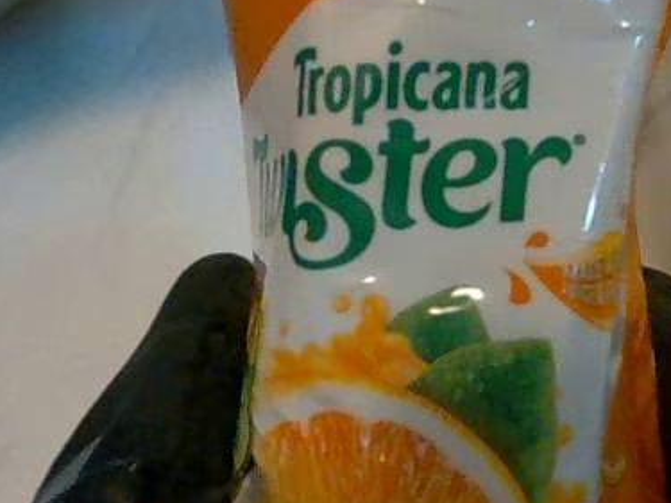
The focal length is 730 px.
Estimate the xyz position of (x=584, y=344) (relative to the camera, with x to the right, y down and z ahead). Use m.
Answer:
(0.020, 0.008, 0.059)

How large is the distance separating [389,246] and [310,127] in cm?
1.3

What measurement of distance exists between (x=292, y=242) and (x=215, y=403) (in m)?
0.02

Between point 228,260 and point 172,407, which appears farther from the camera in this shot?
point 228,260

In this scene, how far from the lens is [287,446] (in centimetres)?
6.1

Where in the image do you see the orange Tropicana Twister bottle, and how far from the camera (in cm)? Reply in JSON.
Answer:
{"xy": [437, 163], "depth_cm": 6.0}

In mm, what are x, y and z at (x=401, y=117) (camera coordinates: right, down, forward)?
(6, -11, 60)

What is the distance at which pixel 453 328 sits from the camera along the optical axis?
0.193 ft

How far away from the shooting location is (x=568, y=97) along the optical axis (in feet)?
0.19

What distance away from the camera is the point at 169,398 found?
0.07 m

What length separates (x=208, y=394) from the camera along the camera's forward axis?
66 millimetres

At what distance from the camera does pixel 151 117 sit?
0.21 m

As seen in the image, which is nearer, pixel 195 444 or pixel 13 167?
pixel 195 444

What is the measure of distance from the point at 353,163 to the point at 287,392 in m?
0.02

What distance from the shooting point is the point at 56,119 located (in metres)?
0.21

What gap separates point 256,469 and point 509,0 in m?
0.04

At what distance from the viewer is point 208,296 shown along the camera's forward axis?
0.08m

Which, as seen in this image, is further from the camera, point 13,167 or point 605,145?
point 13,167
